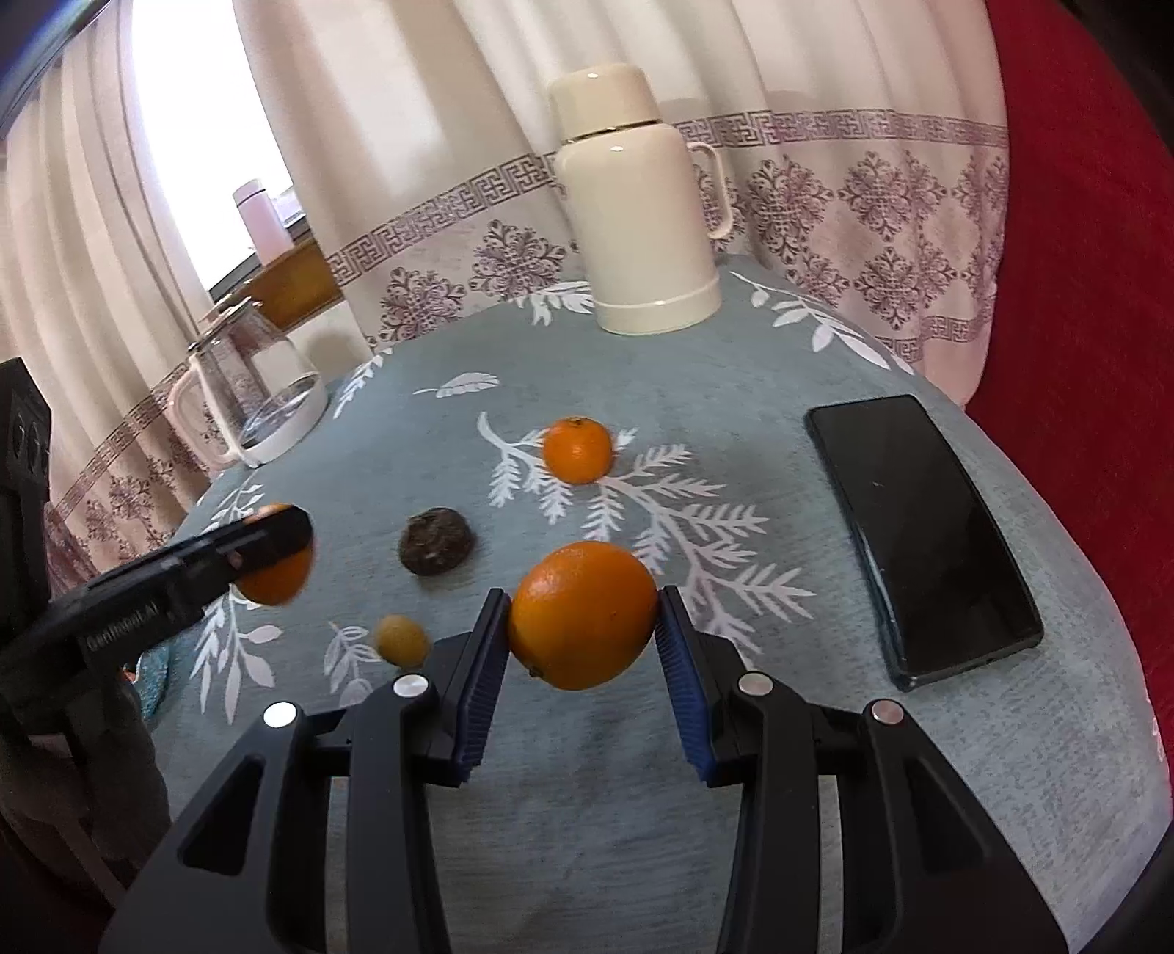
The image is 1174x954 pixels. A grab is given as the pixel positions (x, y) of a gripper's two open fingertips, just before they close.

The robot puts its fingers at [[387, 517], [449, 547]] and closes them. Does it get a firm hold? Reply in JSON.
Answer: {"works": false, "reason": "finger_hits_object"}

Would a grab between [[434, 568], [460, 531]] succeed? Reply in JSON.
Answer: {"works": false, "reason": "too_narrow"}

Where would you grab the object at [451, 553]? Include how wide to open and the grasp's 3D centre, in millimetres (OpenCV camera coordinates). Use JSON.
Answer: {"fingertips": [[410, 604], [481, 499]], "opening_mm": 76, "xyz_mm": [-75, 36, 241]}

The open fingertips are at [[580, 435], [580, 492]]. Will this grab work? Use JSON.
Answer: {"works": true}

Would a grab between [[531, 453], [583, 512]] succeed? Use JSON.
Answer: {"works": false, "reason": "slips"}

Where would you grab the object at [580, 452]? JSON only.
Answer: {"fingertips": [[535, 448], [636, 474]]}

